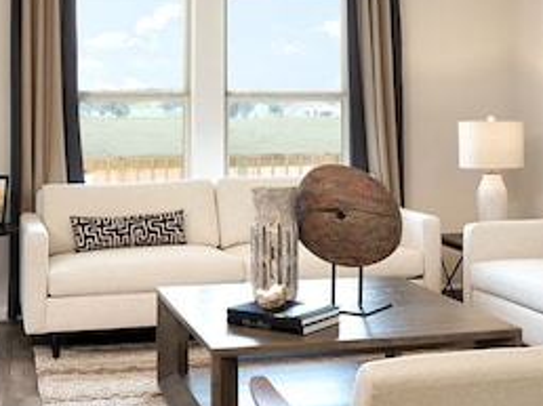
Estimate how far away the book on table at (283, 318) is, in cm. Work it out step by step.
Edge pixels: (226, 314), (339, 320)
Real size ≈ 40.1 cm
Apparent size = √((339 - 226)² + (320 - 314)²) = 113 px
Focal length ≈ 1020 px
Distance = focal length · real size / apparent size = 1020 · 40.1 / 113 = 362.0 cm
